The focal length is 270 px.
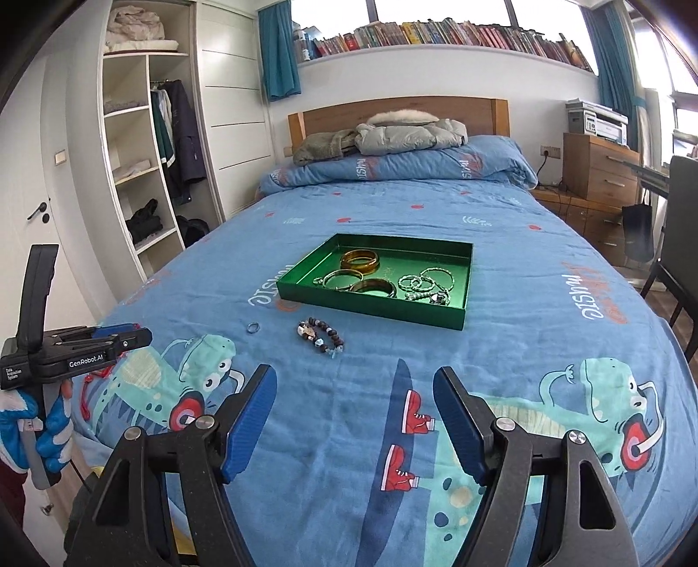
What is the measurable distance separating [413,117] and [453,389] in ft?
5.23

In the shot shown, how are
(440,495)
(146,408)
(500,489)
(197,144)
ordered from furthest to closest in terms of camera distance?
(197,144) → (146,408) → (440,495) → (500,489)

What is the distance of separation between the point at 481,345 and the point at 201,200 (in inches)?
70.65

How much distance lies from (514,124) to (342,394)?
1986 mm

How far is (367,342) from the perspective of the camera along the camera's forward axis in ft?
1.11

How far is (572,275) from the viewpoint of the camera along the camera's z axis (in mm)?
401

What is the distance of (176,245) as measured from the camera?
1288 millimetres

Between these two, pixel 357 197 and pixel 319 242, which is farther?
pixel 357 197

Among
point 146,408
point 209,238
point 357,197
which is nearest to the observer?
point 146,408

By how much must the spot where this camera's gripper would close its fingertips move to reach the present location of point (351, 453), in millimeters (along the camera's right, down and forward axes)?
(-4, 110, 93)

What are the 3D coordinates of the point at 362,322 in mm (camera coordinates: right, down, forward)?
(10, 35, 373)

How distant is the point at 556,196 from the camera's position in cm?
118.5

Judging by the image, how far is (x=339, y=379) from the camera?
0.30m

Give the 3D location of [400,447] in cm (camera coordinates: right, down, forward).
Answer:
(4.2, 14.0, 22.1)

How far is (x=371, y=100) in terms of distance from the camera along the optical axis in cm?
147.2

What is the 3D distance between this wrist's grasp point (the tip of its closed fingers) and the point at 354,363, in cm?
18.8

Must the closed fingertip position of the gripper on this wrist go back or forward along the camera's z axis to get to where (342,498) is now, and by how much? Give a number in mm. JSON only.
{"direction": "forward", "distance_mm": 56}

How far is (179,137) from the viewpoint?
1094 millimetres

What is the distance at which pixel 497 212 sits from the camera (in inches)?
29.86

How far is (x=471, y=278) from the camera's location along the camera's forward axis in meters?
0.43

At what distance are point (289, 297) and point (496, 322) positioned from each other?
0.33 metres

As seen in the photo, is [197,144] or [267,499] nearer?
[267,499]

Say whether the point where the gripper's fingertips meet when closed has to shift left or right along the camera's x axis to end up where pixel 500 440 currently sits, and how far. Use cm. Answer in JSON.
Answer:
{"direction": "right", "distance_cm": 4.4}

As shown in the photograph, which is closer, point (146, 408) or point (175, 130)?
point (146, 408)

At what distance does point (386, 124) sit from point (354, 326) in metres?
1.38

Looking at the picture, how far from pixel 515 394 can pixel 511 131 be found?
74.71 inches

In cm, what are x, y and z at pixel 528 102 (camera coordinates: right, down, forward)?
(118.4, -133.7, 117.9)
